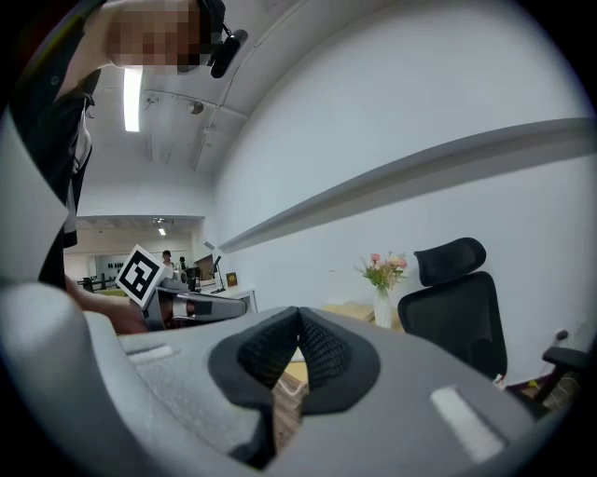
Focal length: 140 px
The spot at <296, 120> is how far from the camera in metres?

0.96

Which is more close to camera, the spot at <267, 138> or the spot at <346, 170>?

spot at <346, 170>

In this image, which is closer: the spot at <296, 162> or the spot at <218, 187>?

spot at <296, 162>

I'd like the distance from the camera to the spot at <201, 172>. Report lengths in metres.

2.54

Depth of the spot at <234, 263> from the viewer in metres?

2.31

